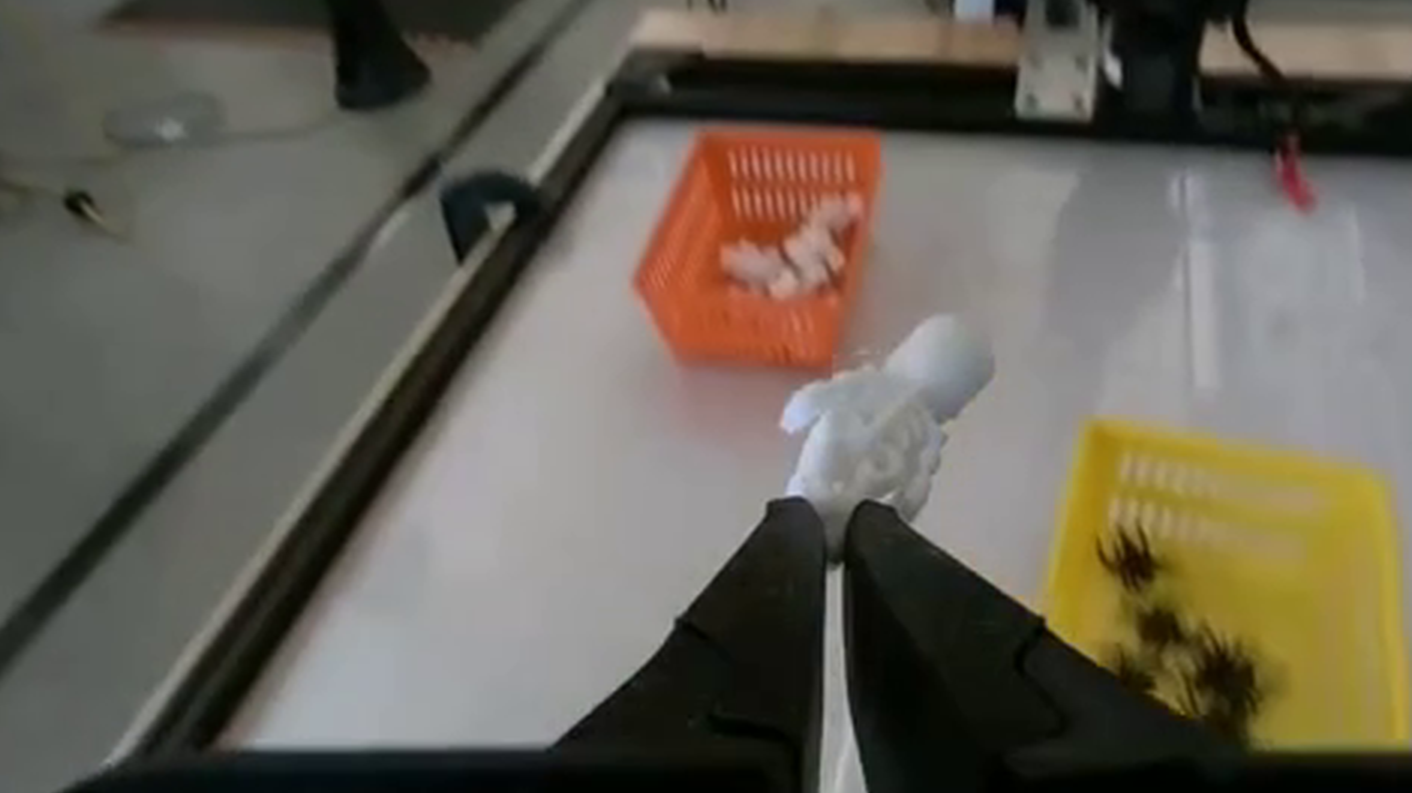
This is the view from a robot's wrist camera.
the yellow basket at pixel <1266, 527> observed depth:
0.390 meters
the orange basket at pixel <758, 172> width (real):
0.125 meters
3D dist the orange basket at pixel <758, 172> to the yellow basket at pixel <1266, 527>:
0.339 meters
